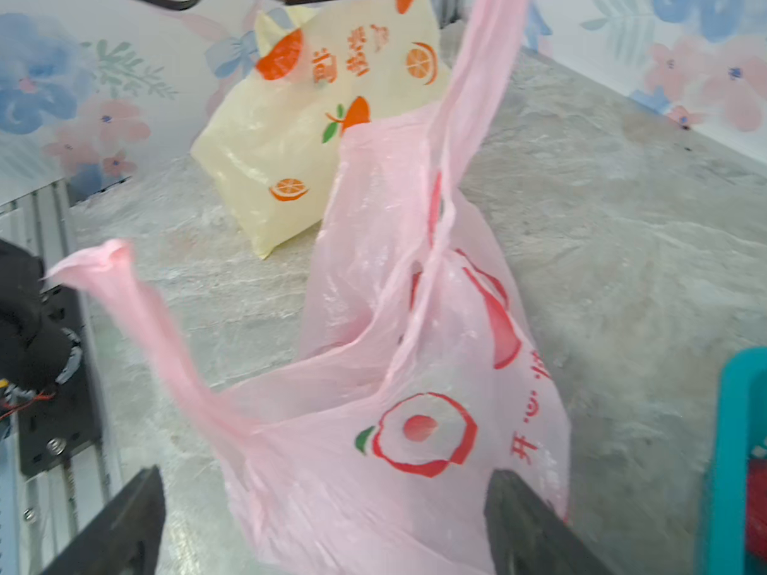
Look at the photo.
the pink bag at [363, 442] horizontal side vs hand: right
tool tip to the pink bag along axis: 0.098 m
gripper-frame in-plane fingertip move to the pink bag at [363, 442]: 0.013 m to the right / 0.098 m down
